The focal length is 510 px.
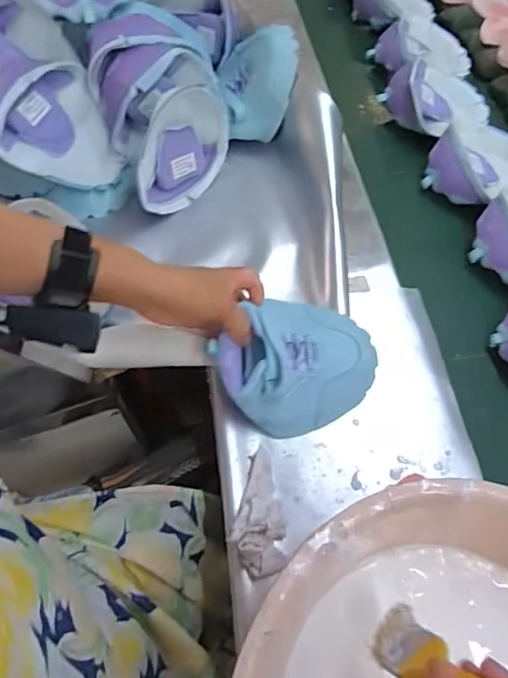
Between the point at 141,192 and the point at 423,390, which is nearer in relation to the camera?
the point at 423,390

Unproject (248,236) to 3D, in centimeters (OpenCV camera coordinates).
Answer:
(-0.2, -14.0, 66.8)

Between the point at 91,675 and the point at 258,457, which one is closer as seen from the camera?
the point at 91,675

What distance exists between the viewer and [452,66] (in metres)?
0.825

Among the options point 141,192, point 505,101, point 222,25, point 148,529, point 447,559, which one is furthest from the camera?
point 505,101

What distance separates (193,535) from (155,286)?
0.241 m

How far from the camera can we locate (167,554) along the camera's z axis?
499 millimetres

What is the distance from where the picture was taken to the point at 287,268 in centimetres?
65.2

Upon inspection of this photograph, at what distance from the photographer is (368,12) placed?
90.1 centimetres

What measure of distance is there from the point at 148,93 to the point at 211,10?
187 millimetres

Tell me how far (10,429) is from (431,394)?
0.427m

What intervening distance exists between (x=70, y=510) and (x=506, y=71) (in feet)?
3.042

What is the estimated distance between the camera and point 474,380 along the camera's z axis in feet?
1.891

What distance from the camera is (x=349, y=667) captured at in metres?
0.391

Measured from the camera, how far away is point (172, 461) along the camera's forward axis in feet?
1.832

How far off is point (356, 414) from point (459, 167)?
0.401 m

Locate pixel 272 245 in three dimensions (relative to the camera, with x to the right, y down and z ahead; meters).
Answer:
(0.029, -0.127, 0.657)

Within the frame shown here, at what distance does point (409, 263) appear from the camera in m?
0.716

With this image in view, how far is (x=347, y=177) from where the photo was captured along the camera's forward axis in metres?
0.696

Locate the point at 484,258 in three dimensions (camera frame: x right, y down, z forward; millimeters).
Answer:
(301, -107, 624)

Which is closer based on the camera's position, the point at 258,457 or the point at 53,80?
the point at 258,457

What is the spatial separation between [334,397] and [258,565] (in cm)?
16.6

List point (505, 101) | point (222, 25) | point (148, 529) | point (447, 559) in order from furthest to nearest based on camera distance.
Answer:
point (505, 101)
point (222, 25)
point (148, 529)
point (447, 559)
